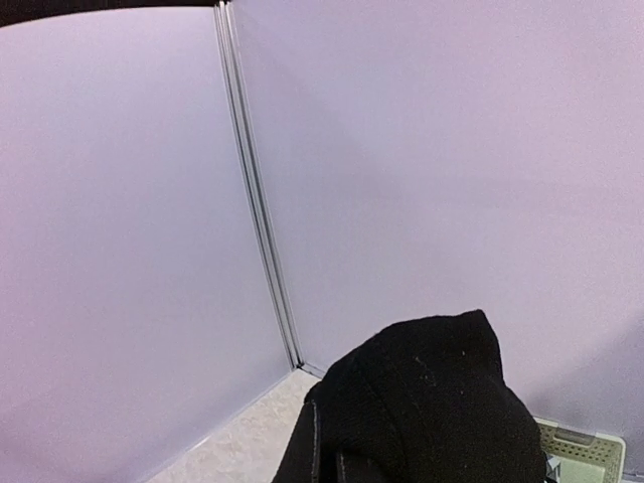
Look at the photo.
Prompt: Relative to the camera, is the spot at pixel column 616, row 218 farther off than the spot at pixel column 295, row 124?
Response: No

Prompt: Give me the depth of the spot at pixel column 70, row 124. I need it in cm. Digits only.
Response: 45.6

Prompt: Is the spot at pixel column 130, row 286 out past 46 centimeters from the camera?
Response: Yes

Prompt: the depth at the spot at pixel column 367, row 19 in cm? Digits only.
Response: 44.9

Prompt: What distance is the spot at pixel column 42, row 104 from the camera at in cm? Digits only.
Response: 41.0

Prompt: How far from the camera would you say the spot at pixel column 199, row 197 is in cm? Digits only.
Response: 68.1

